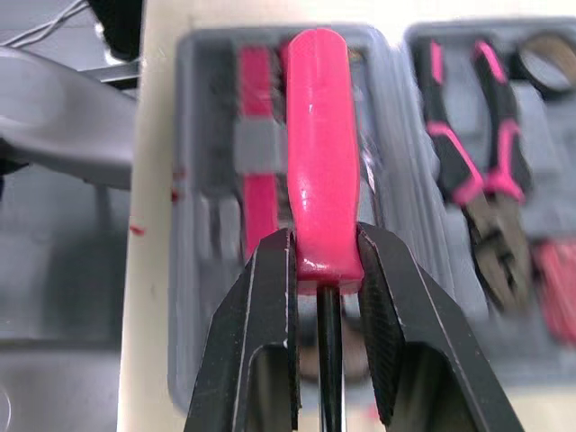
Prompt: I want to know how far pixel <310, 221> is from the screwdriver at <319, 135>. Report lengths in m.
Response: 0.026 m

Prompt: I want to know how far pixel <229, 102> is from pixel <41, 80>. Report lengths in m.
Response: 0.193 m

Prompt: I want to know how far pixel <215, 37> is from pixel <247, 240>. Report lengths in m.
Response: 0.114 m

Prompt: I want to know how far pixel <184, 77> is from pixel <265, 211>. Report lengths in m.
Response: 0.087 m

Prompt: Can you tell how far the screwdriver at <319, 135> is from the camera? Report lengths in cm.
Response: 9.9 cm

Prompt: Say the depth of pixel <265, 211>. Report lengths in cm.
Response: 17.2 cm

